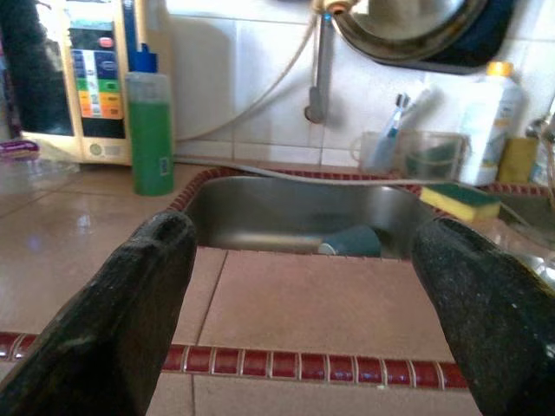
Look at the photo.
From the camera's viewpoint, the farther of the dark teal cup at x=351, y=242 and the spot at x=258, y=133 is the spot at x=258, y=133.
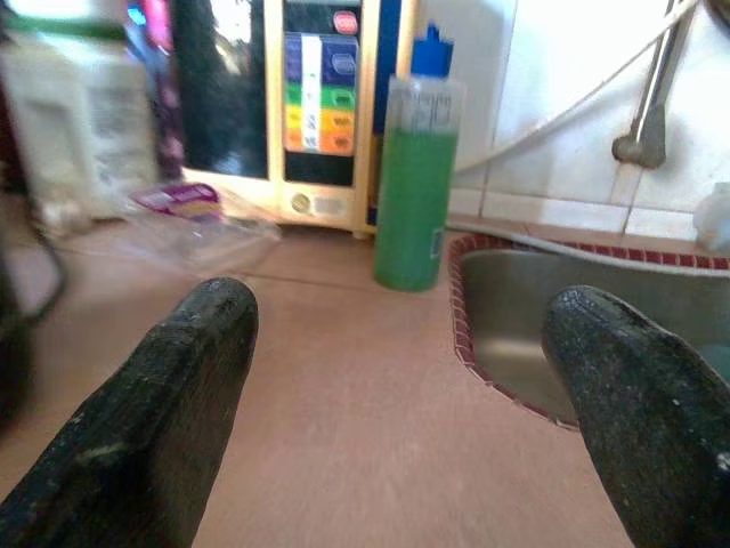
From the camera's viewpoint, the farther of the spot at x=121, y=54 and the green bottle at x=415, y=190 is the spot at x=121, y=54.
